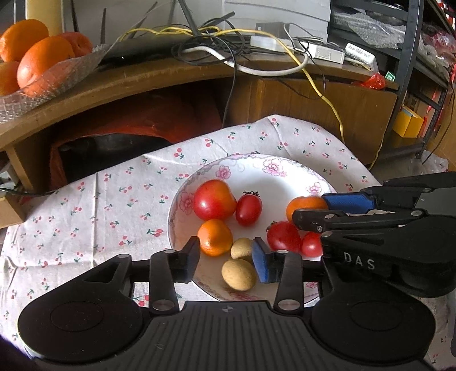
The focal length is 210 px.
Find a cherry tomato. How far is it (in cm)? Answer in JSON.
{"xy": [248, 210], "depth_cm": 21.1}
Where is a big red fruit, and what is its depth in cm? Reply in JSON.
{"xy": [213, 199], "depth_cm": 20.0}
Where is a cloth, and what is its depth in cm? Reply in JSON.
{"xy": [100, 214], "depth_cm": 23.5}
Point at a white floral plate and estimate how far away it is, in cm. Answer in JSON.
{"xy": [256, 168], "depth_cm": 25.9}
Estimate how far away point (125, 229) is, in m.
0.22
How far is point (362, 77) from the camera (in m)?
0.35
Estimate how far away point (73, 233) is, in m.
0.21
